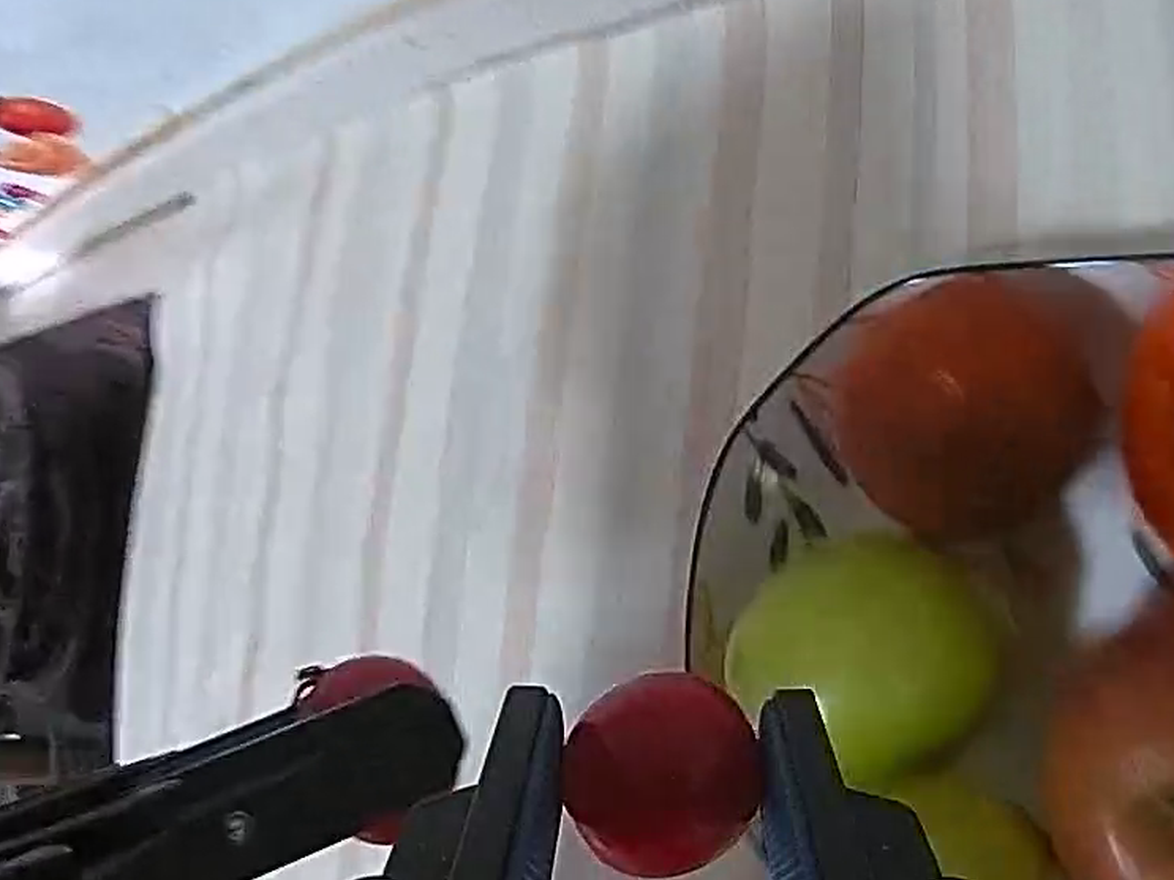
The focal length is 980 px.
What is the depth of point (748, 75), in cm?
28.7
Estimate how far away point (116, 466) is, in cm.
51.1
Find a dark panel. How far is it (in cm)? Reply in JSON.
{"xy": [33, 503], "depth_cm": 49.5}
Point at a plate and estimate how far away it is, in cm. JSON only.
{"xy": [745, 487], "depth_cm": 23.9}
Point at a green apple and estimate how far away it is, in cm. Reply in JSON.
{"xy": [863, 653], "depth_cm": 18.0}
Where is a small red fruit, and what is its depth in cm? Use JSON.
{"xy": [666, 774], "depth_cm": 11.3}
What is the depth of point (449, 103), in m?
0.37
